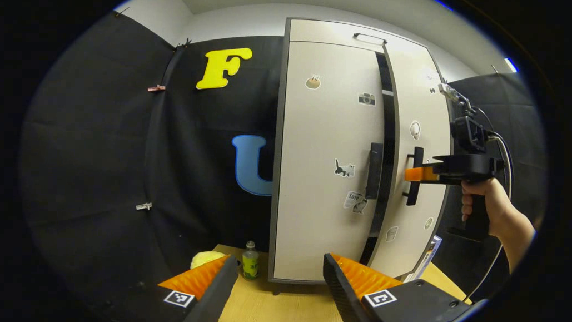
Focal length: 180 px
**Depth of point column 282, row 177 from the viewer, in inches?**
16.4

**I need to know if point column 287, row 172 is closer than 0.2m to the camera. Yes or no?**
No

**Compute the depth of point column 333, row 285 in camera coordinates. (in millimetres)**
95

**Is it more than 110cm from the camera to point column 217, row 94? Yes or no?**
No

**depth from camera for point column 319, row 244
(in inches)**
16.6

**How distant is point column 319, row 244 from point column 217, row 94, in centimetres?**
85.4

